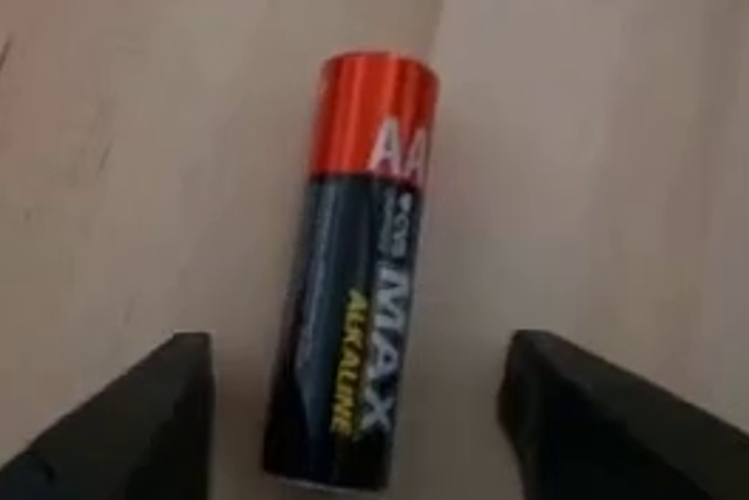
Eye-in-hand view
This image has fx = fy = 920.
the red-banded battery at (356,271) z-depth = 9.6 cm.
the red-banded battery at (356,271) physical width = 1.3 cm.
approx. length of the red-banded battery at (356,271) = 4.6 cm.
